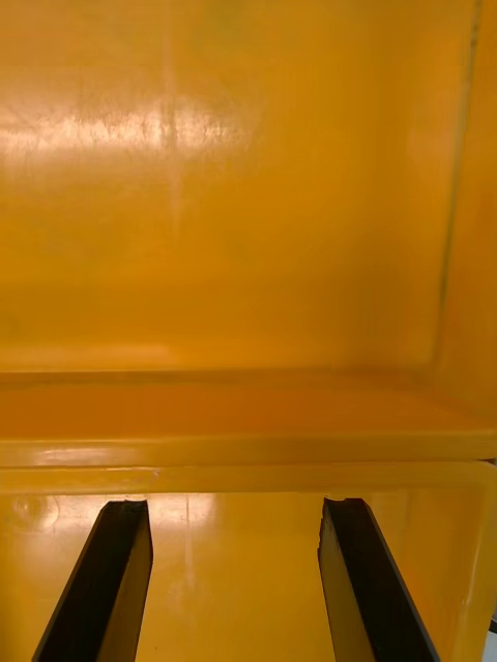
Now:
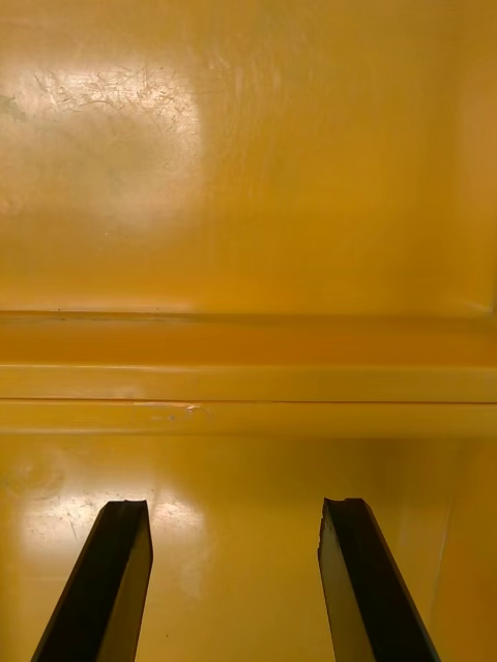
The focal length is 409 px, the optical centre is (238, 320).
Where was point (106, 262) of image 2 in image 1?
[85, 330]
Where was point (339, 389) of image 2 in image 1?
[284, 455]
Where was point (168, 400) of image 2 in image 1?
[139, 468]
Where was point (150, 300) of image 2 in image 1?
[127, 361]
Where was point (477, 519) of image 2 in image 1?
[422, 542]
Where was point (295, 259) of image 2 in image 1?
[255, 322]
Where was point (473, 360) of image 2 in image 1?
[401, 425]
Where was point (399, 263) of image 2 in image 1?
[348, 323]
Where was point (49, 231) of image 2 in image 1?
[33, 305]
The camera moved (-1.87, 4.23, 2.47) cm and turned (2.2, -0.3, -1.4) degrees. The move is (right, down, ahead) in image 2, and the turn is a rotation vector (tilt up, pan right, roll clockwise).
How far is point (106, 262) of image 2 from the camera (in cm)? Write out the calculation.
In image 1: (85, 330)
Lens distortion: small
With the camera's turn undone = (85, 330) rotated by (-2.2, 0.3, 1.4) degrees = (87, 342)
Parallax in y = 342 - 262 = 80 px
Pixels from centre = 342 - 320 = 22 px
Depth = (focal length * move down - pixels from centre * move ahead) / parallax = (409 * 4.23 - 22 * 2.47) / 80 = (1730.07 - 54.34) / 80 = 1675.73 / 80 = 20.9 cm
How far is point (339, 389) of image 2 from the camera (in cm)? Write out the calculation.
In image 1: (284, 455)
Lens distortion: small
With the camera's turn undone = (284, 455) rotated by (-2.2, 0.3, 1.4) degrees = (283, 474)
Parallax in y = 474 - 389 = 85 px
Pixels from centre = 474 - 320 = 154 px
Depth = (focal length * move down - pixels from centre * move ahead) / parallax = (409 * 4.23 - 154 * 2.47) / 85 = (1730.07 - 380.38) / 85 = 1349.69 / 85 = 15.9 cm
